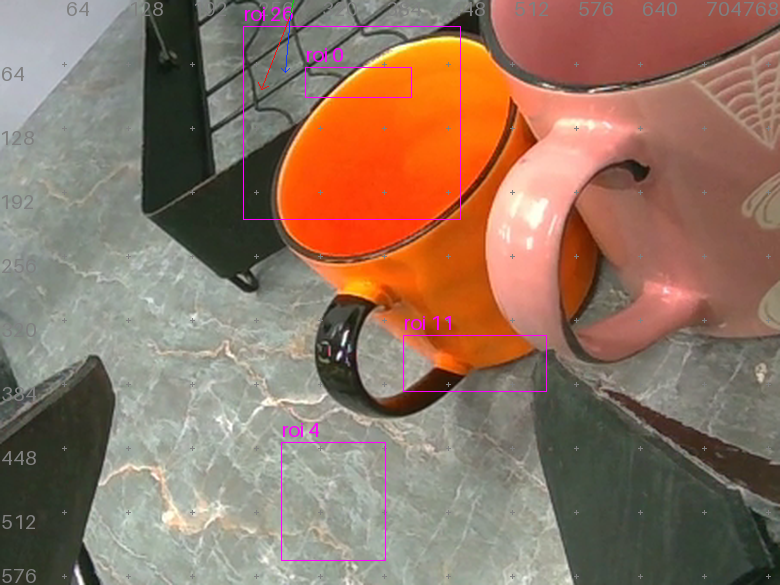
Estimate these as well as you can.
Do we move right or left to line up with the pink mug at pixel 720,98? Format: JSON {"answer": "right"}
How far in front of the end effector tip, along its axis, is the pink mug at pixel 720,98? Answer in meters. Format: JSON {"answer_m": 0.038}
